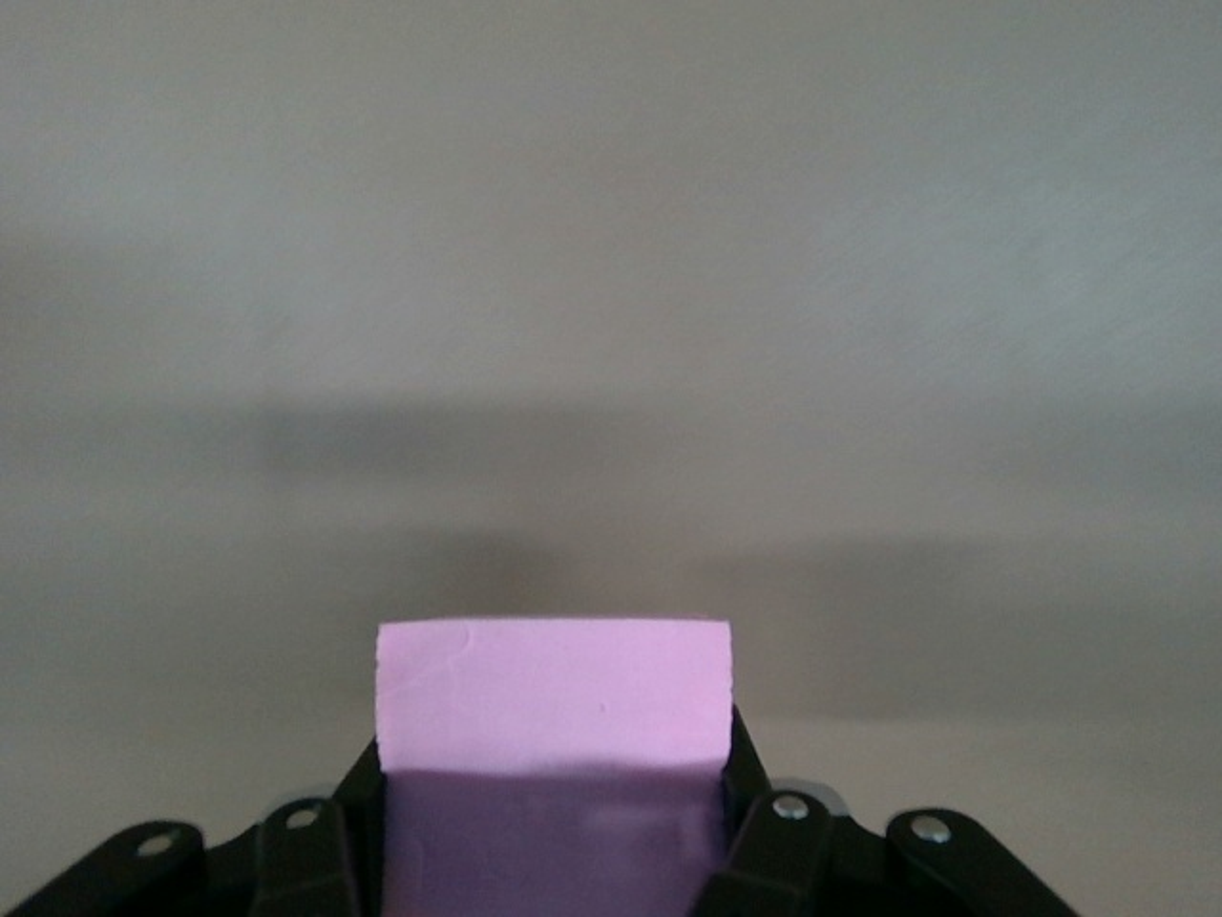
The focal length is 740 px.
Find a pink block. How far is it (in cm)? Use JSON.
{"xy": [554, 753], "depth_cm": 13.1}
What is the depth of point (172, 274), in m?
0.292
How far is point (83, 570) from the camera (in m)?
0.317
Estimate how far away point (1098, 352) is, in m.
0.251
